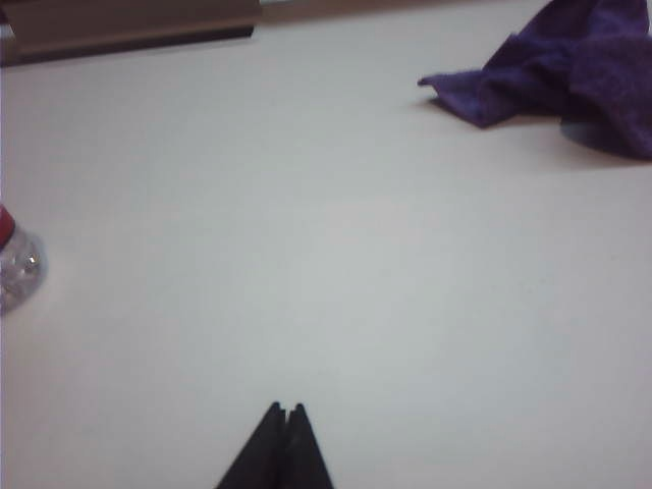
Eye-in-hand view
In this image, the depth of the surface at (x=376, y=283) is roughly 26 centimeters.
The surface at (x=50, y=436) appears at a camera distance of 21 centimeters.
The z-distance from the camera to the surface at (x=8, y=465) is 21 centimeters.
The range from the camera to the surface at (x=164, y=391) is 22 centimeters.
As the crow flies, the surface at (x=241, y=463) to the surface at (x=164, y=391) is 16 centimeters.
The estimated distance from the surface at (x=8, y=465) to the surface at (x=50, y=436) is 2 centimeters.
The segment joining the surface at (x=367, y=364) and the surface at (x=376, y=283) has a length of 5 centimeters.
